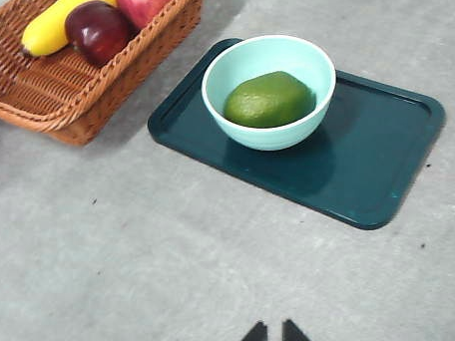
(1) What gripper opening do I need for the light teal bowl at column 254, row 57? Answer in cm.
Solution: About 11.5 centimetres
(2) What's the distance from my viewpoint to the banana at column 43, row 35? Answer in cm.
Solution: About 49.5 centimetres
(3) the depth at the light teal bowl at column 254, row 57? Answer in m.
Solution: About 0.435 metres
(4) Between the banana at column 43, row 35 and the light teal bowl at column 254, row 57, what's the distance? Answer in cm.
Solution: About 24.6 centimetres
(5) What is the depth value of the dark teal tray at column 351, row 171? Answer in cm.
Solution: About 41.7 centimetres
